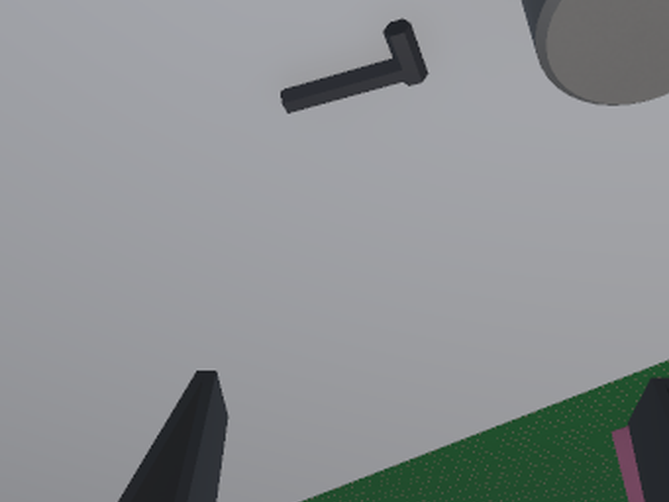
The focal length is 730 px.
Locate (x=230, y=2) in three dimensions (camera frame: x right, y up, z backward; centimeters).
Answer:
(-2.3, 5.4, -15.5)

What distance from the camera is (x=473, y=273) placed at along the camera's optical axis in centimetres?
22.5

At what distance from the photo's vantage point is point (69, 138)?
0.613 feet

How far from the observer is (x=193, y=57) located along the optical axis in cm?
16.6

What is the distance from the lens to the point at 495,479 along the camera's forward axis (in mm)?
2666

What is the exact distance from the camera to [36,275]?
0.232m

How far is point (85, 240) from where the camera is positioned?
0.218 meters

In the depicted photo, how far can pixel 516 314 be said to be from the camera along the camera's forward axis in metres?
0.242

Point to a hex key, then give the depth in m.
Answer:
(365, 77), 0.163 m

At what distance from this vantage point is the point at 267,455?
0.328 meters
